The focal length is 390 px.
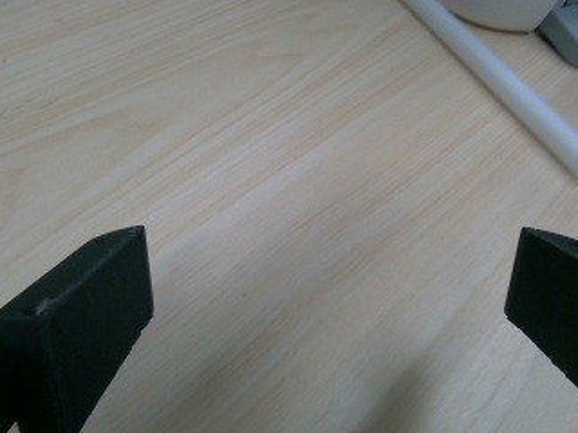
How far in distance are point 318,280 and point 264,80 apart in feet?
0.341

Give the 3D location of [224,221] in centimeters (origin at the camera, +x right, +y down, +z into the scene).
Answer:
(-2.4, 0.2, 14.6)

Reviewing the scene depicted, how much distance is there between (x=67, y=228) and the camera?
0.141m

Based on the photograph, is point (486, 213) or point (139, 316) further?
point (486, 213)

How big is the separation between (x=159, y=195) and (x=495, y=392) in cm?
13.3

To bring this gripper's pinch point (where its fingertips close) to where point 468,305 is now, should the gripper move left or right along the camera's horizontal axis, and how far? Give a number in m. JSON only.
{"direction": "right", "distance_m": 0.050}

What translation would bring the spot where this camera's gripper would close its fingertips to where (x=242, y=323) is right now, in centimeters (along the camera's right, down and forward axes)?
(-2.6, 2.7, 1.3)

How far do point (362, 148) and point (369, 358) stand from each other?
86mm

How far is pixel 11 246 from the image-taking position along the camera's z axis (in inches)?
5.39

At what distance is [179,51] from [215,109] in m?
0.045

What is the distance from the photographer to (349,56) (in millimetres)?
199

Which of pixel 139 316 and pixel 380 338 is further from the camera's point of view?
pixel 380 338

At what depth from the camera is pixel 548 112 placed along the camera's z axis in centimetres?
17.1

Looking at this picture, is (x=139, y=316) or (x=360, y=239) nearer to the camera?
(x=139, y=316)

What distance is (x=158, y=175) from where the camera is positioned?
0.509 feet

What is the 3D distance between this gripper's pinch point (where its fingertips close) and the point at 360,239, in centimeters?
3.4

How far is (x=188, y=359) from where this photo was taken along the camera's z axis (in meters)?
0.120

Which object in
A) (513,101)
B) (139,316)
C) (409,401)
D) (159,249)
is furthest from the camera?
(513,101)

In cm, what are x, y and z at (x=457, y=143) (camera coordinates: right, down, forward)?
(7.4, -3.2, 17.1)

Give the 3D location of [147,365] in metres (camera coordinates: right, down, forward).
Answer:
(-0.043, 0.045, 0.119)

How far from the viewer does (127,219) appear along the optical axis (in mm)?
145

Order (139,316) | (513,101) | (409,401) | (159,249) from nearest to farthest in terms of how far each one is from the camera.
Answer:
(139,316)
(409,401)
(159,249)
(513,101)

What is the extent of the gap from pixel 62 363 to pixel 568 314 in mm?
87

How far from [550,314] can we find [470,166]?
4.02 inches

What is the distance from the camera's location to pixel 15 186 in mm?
150

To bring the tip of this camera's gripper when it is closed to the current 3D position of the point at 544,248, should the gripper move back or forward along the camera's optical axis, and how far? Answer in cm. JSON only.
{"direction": "back", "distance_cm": 3.8}

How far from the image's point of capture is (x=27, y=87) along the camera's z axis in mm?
177
